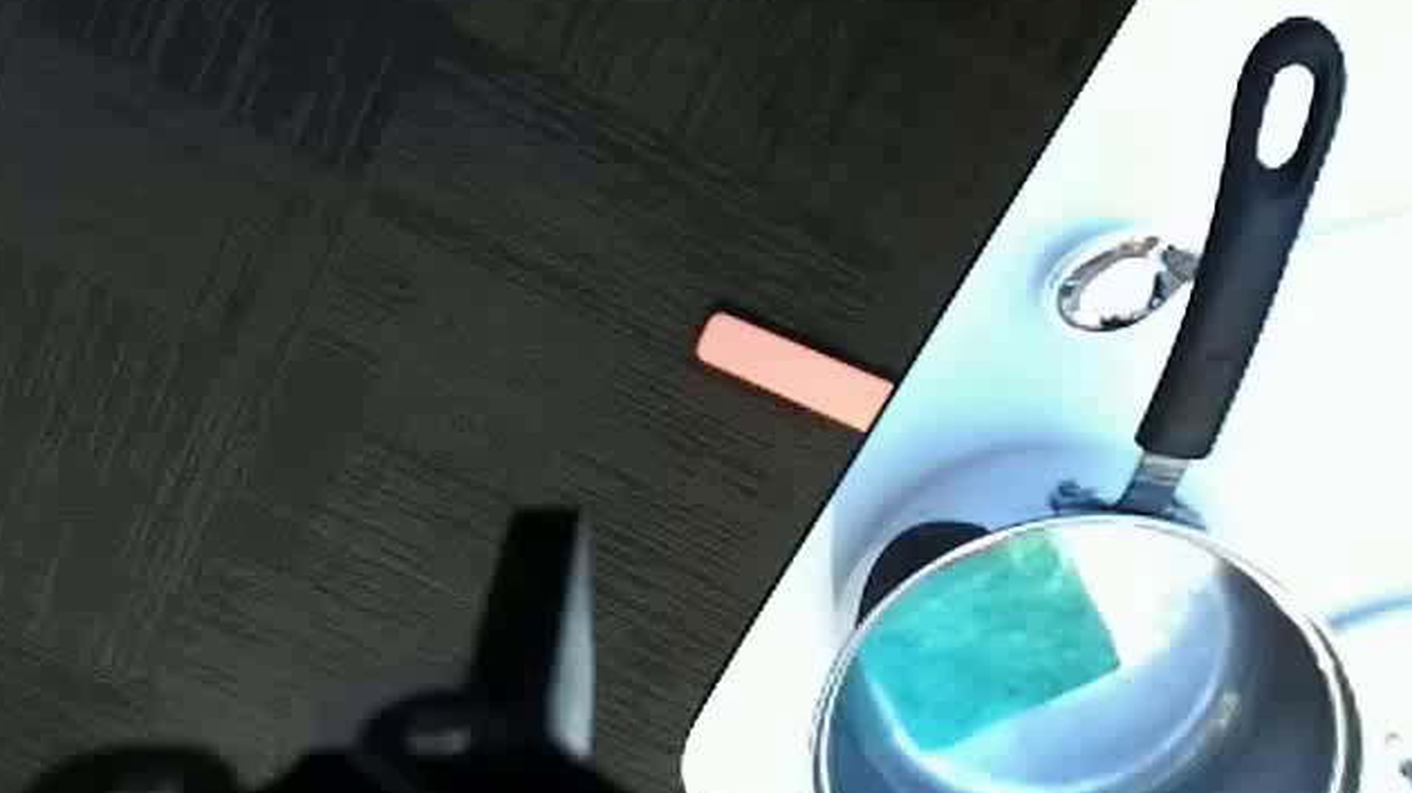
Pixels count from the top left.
> Would the sponge be narrow enough to fit between fingers spread 0.054 m apart? Write 1 for yes and 0 for no.
0
> Left or right: in which direction does the sponge need to move to be horizontally centred, with the camera kept still?
Left.
